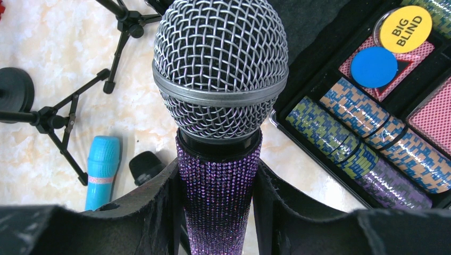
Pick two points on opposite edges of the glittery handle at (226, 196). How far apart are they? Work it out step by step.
Real span ~ 3.4 cm
Edges: (183, 196), (251, 197)
Apparent span = sqrt((251 - 183)**2 + (197 - 196)**2) = 68 px
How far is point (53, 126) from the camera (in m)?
0.344
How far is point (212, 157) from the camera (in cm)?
9.2
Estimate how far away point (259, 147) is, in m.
0.101
